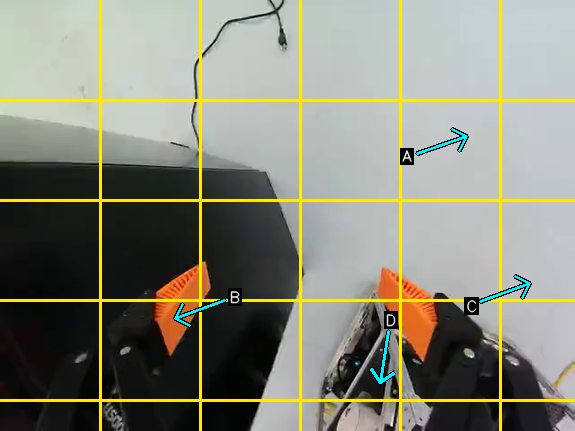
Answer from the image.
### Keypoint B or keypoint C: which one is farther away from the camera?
keypoint C

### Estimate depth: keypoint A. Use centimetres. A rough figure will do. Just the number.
72

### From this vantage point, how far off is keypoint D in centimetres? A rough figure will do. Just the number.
60

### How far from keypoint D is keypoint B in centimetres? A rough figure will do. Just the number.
68

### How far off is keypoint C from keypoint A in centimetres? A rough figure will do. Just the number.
58

